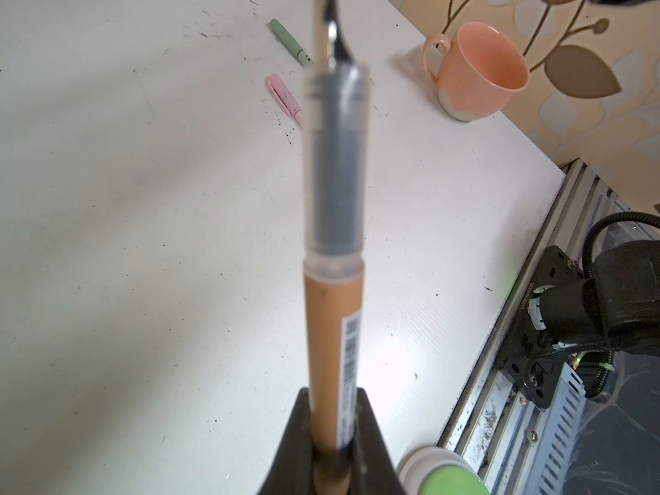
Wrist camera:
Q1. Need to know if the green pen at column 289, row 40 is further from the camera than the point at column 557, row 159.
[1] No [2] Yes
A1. [1] No

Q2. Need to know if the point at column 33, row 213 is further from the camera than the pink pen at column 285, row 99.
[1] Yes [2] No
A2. [2] No

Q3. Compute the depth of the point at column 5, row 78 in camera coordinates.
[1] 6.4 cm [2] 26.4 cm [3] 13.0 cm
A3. [2] 26.4 cm

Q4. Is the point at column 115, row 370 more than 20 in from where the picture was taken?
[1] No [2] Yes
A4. [1] No

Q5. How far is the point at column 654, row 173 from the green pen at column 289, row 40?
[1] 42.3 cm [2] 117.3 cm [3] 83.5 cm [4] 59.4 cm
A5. [4] 59.4 cm

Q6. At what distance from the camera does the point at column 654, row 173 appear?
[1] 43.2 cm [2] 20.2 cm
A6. [1] 43.2 cm

